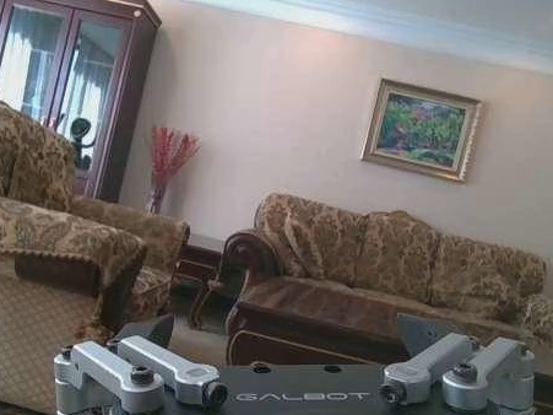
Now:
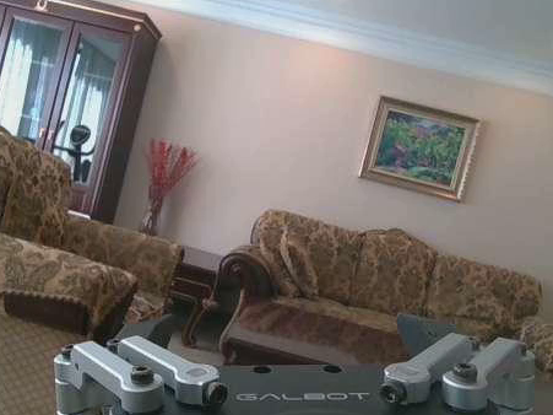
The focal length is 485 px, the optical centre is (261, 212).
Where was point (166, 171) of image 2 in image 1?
[168, 157]
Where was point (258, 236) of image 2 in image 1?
[261, 219]
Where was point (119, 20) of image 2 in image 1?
[119, 6]
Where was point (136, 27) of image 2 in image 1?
[136, 13]
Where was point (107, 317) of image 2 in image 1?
[117, 279]
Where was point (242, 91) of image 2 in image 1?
[242, 77]
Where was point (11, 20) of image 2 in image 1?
[11, 8]
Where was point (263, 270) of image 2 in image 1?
[268, 250]
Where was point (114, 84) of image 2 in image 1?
[114, 73]
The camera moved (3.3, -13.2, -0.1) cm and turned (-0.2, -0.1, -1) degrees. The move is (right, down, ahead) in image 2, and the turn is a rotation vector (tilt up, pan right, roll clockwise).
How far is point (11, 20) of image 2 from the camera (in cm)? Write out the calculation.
Match in image 1: (11, 8)
Lens distortion: small
Without the rotation = (11, 8) rotated by (0.2, 0.1, 1) degrees = (15, 2)
Parallax in y = 2 - 20 = -18 px
Pixels from centre = 2 - 212 = -210 px
Depth = (focal length × move down - pixels from centre × move ahead) / parallax = (485 × (-13.2) - (-210) × (-0.1)) / (-18) = (-6402 - 21) / (-18) = -6423 / (-18) = 356.8 cm
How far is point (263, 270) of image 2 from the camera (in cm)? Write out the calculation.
Match in image 1: (268, 250)
Lens distortion: small
Without the rotation = (268, 250) rotated by (0.2, 0.1, 1) degrees = (268, 248)
Parallax in y = 248 - 270 = -22 px
Pixels from centre = 248 - 212 = 36 px
Depth = (focal length × move down - pixels from centre × move ahead) / parallax = (485 × (-13.2) - 36 × (-0.1)) / (-22) = (-6402 - (-3.6)) / (-22) = -6398.4 / (-22) = 290.8 cm
